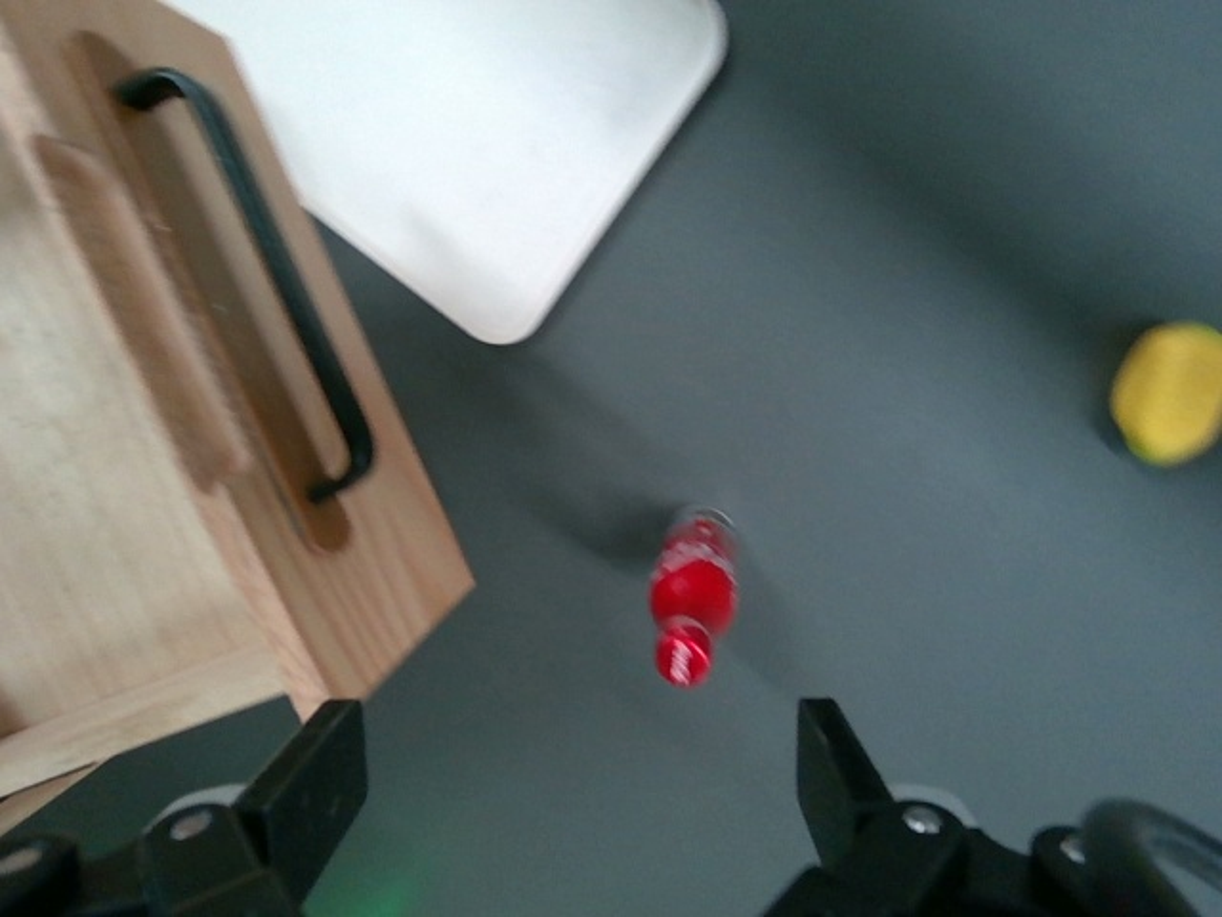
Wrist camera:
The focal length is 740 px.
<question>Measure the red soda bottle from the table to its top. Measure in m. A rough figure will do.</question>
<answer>It stands 0.19 m high.</answer>
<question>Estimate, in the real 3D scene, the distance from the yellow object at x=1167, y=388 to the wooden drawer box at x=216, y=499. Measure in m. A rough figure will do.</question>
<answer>0.50 m</answer>
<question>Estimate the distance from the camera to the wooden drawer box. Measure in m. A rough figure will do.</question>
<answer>Depth: 0.25 m.</answer>
